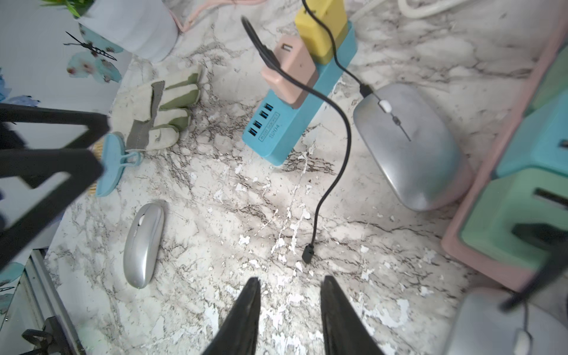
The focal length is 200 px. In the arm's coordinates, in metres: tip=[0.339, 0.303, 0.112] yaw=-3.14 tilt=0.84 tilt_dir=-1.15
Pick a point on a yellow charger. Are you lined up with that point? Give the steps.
Yellow charger: at (320, 46)
Where the gripper would land, going straight down: (332, 265)
Error right in the picture ≈ 0.012 m, after correcting for the viewing angle (in raw pixels, the point is left of the landing spot)
Error up in the picture ≈ 0.179 m
Picture right, in the arm's axes = (cos(yaw), sin(yaw)) = (cos(-3.14), sin(-3.14)) = (-1.000, -0.002)
Picture up, in the arm's axes = (-sin(yaw), cos(yaw)) = (0.002, -1.000)
Move = error right * picture right + error up * picture up = 0.012 * (-1.000, -0.002) + 0.179 * (0.002, -1.000) = (-0.012, -0.179) m
Target = tip + move = (0.339, 0.303) + (-0.012, -0.179) = (0.327, 0.124) m
Length of the move = sqrt((-0.012)^2 + (-0.179)^2) = 0.179 m
Lined up (within 0.02 m)? 0.179 >= 0.02, so no
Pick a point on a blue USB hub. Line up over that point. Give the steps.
Blue USB hub: at (277, 126)
Where the gripper would land, going straight down: (332, 265)
Error right in the picture ≈ -0.043 m
Error up in the picture ≈ 0.127 m
Picture right, in the arm's axes = (cos(yaw), sin(yaw)) = (cos(-3.14), sin(-3.14)) = (-1.000, -0.002)
Picture up, in the arm's axes = (-sin(yaw), cos(yaw)) = (0.002, -1.000)
Move = error right * picture right + error up * picture up = -0.043 * (-1.000, -0.002) + 0.127 * (0.002, -1.000) = (0.043, -0.127) m
Target = tip + move = (0.339, 0.303) + (0.043, -0.127) = (0.382, 0.176) m
Length of the move = sqrt(0.043^2 + (-0.127)^2) = 0.134 m
Already lined up (within 0.02 m)? 0.134 >= 0.02, so no
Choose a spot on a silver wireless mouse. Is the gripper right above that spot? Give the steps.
Silver wireless mouse: at (144, 233)
Where the gripper would land, going straight down: (332, 265)
Error right in the picture ≈ -0.255 m
Error up in the picture ≈ 0.026 m
Picture right, in the arm's axes = (cos(yaw), sin(yaw)) = (cos(-3.14), sin(-3.14)) = (-1.000, -0.002)
Picture up, in the arm's axes = (-sin(yaw), cos(yaw)) = (0.002, -1.000)
Move = error right * picture right + error up * picture up = -0.255 * (-1.000, -0.002) + 0.026 * (0.002, -1.000) = (0.255, -0.025) m
Target = tip + move = (0.339, 0.303) + (0.255, -0.025) = (0.594, 0.278) m
Length of the move = sqrt(0.255^2 + (-0.025)^2) = 0.256 m
Lined up (within 0.02 m)? 0.256 >= 0.02, so no
